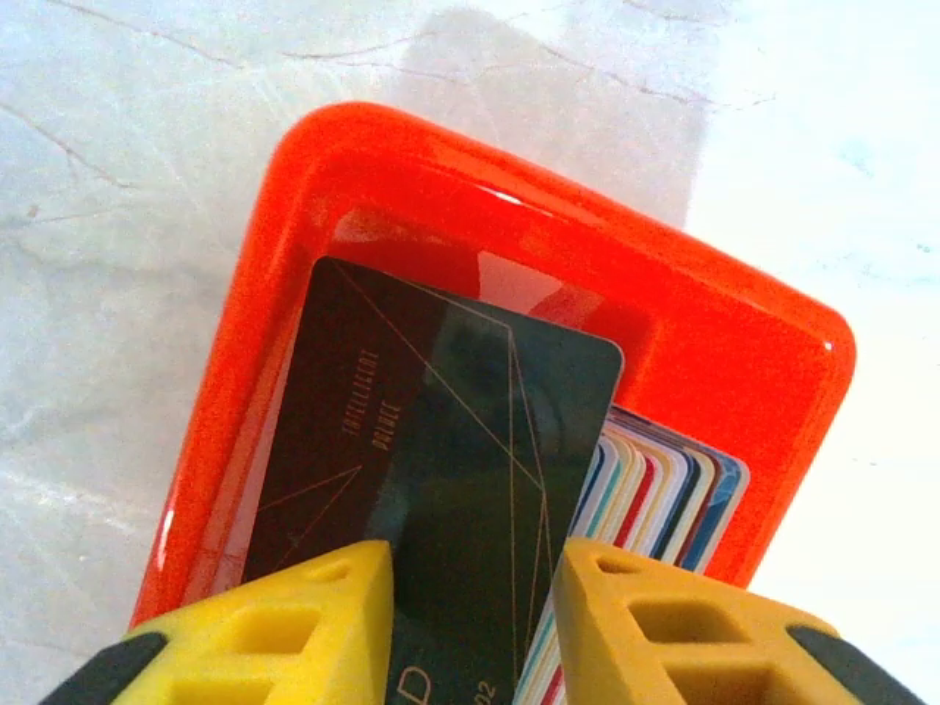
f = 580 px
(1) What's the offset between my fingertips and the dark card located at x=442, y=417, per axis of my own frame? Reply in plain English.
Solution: 4 mm to the left, 27 mm up and 4 mm forward to reach the dark card located at x=442, y=417.
